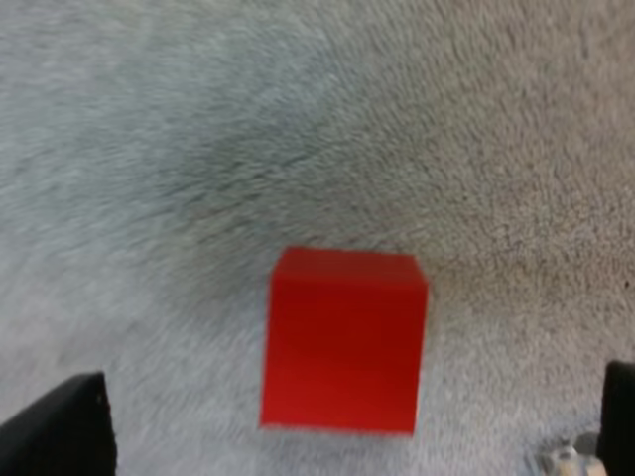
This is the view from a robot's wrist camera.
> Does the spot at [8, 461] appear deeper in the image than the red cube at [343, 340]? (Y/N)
N.
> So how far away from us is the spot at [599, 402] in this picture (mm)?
198 millimetres.
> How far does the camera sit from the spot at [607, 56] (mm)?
178 millimetres.
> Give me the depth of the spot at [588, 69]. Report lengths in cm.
17.9 centimetres.
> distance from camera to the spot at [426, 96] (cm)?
17.9 centimetres.
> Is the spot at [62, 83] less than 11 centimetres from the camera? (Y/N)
N.
